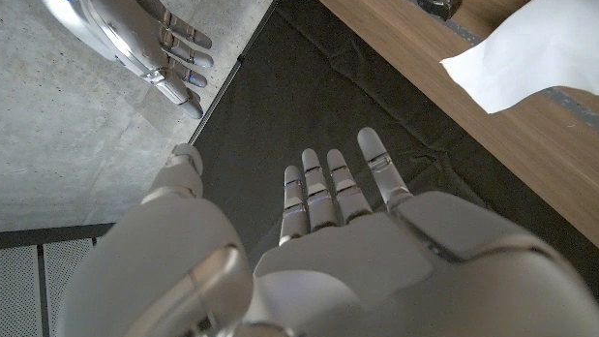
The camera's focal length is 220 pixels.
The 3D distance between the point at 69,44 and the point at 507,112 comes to 42.4 in.
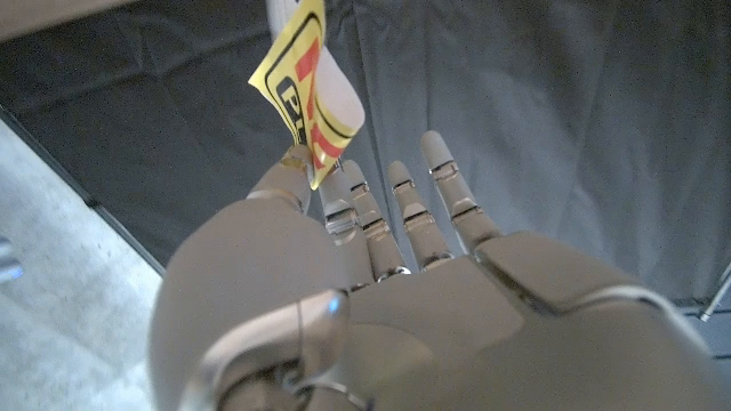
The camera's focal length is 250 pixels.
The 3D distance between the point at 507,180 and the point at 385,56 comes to 13.9 in.
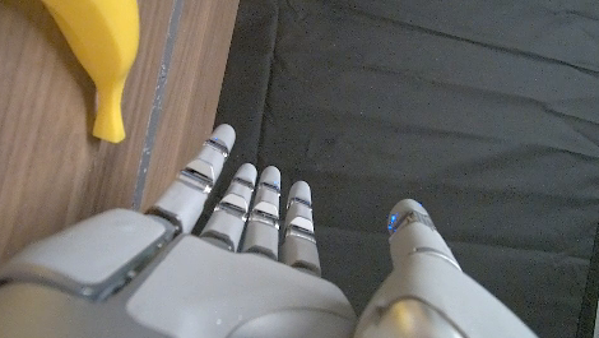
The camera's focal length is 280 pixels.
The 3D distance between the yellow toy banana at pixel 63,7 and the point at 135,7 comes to 1.3 in.
